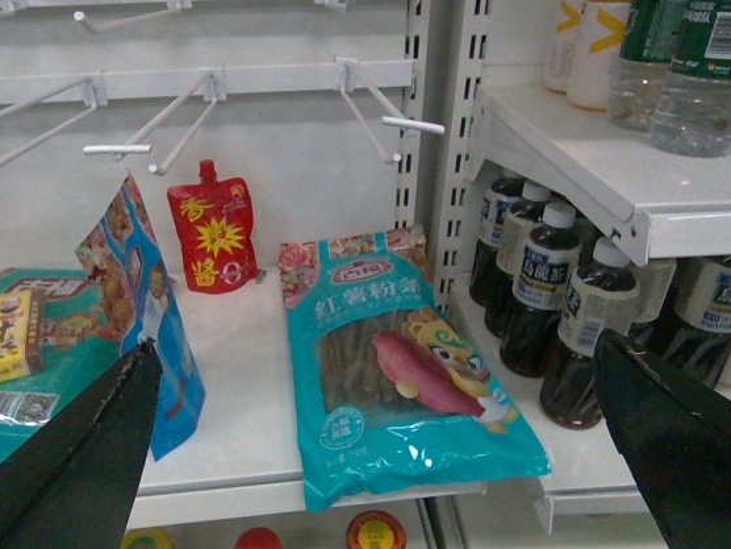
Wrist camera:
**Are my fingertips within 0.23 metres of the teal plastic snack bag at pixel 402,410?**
No

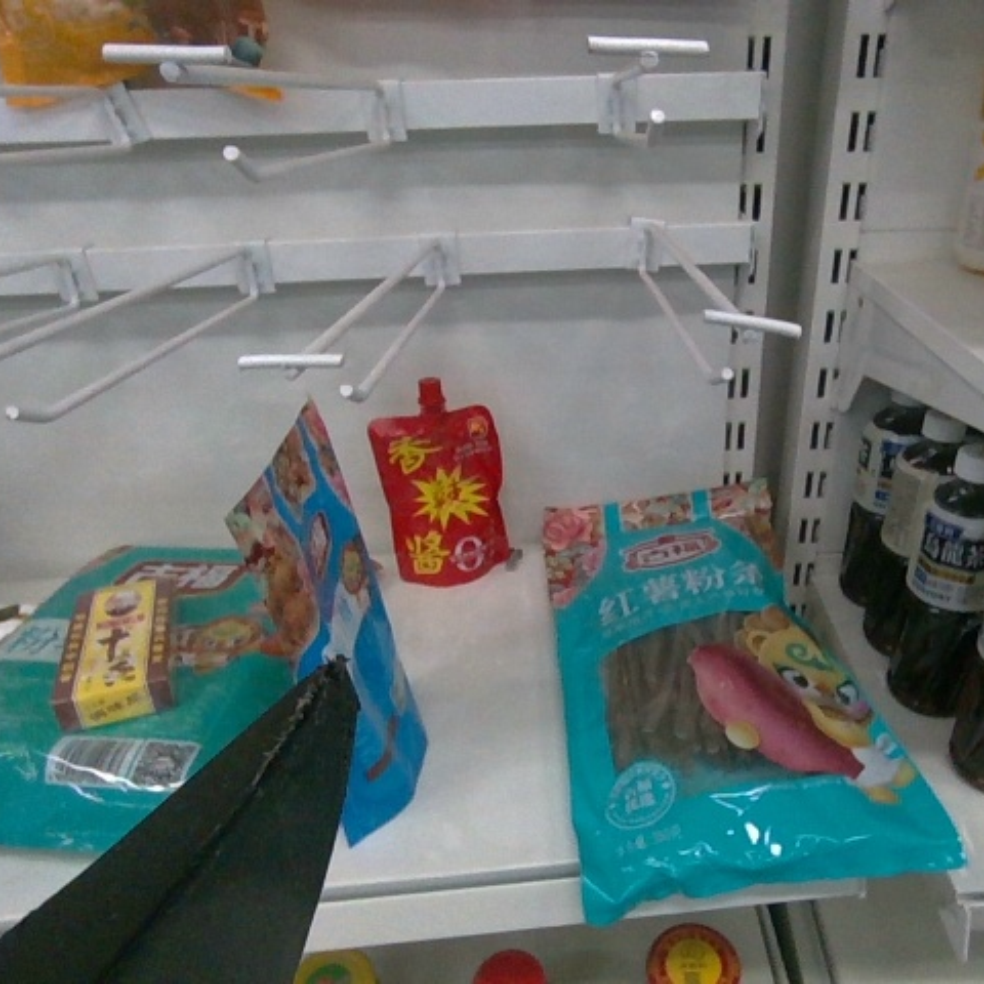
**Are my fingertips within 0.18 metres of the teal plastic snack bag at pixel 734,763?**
No

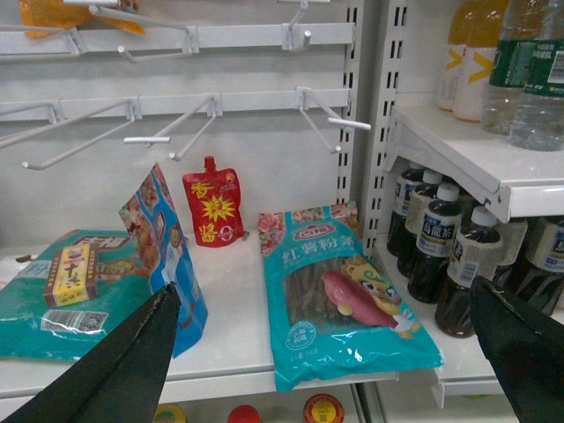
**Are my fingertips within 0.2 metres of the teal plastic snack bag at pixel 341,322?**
No

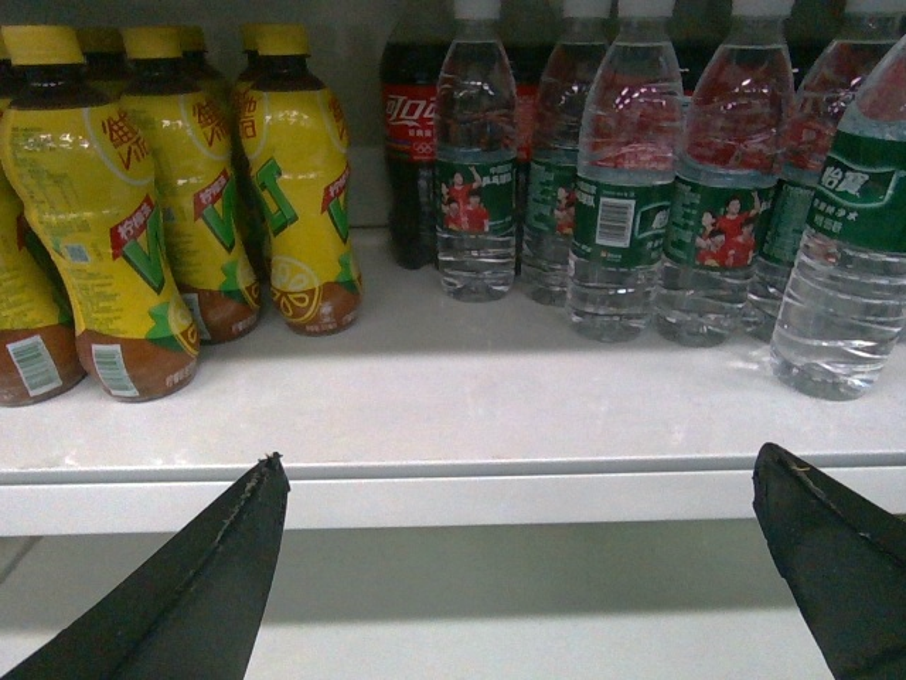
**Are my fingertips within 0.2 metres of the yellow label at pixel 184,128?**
No

